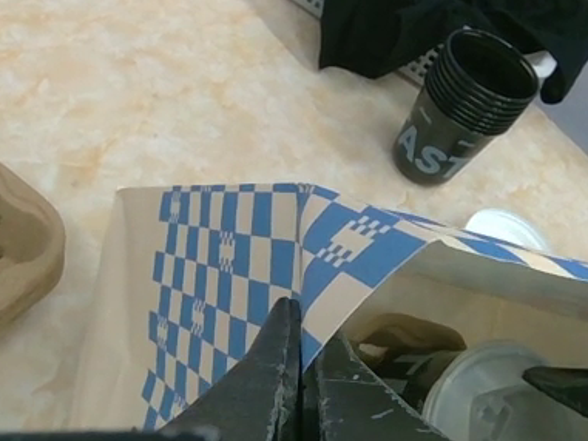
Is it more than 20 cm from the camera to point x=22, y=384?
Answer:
Yep.
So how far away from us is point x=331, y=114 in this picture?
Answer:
66.1 cm.
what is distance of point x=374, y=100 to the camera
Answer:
69.9 cm.
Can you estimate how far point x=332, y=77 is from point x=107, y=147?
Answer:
26.4 cm.
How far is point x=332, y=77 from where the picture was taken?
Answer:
69.9 cm.
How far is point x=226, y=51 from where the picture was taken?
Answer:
66.4 cm.
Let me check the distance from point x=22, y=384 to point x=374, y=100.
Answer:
44.6 cm.
